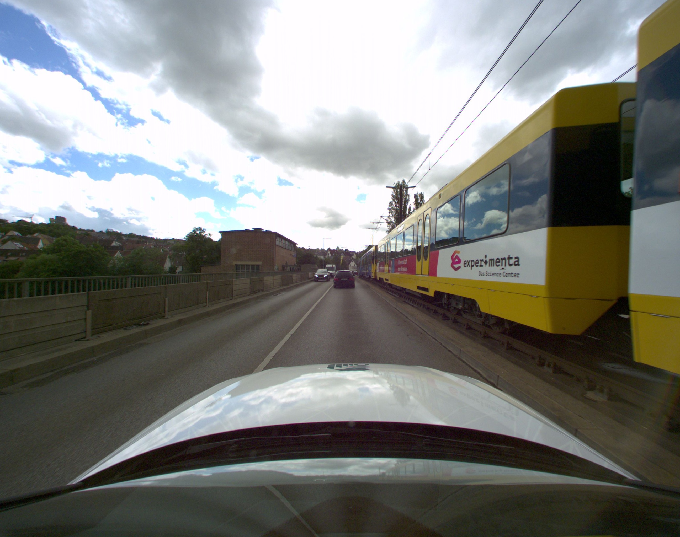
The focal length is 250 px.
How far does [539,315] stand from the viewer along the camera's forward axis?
350 centimetres

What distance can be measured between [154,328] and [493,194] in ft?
25.6

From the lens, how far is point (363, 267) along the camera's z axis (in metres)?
36.1

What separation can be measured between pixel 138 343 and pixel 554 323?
301 inches

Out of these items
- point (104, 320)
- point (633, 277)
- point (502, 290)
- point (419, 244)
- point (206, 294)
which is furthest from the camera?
point (206, 294)

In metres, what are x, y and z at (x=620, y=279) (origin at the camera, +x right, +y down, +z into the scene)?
(2.46, 0.11, 2.27)

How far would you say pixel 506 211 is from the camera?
3.95 meters

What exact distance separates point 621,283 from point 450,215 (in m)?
4.01

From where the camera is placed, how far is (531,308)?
352 centimetres

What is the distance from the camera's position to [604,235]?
95.7 inches

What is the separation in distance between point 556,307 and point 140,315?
840 cm

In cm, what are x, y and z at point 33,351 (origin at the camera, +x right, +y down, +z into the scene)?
(-504, 134, 412)

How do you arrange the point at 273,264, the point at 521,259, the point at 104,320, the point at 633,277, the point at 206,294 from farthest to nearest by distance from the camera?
the point at 273,264 → the point at 206,294 → the point at 104,320 → the point at 521,259 → the point at 633,277

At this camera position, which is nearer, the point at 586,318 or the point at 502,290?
the point at 586,318

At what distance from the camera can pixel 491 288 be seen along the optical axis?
429 centimetres

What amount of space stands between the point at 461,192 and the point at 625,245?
3.63 metres

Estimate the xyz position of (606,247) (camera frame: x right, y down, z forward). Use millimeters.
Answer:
(2466, -182, 2401)

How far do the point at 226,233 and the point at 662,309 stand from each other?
5617 cm

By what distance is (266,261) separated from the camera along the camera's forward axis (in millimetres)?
50977

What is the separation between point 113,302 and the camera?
5.55 meters

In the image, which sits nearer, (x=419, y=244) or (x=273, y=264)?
(x=419, y=244)

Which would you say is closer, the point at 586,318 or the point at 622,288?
the point at 622,288

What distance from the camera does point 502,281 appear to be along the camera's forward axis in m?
3.97
